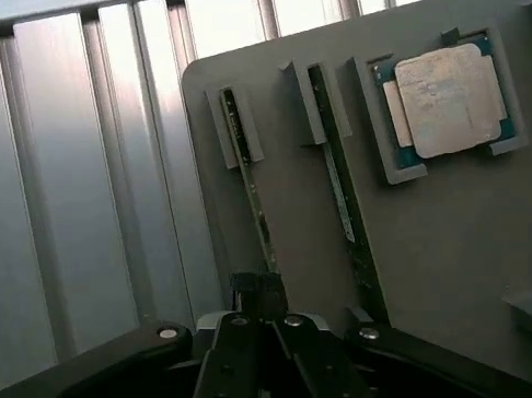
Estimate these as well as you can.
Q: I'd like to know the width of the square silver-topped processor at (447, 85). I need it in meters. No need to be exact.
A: roughly 0.04 m
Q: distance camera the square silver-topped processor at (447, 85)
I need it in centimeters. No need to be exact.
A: Approximately 18 cm.
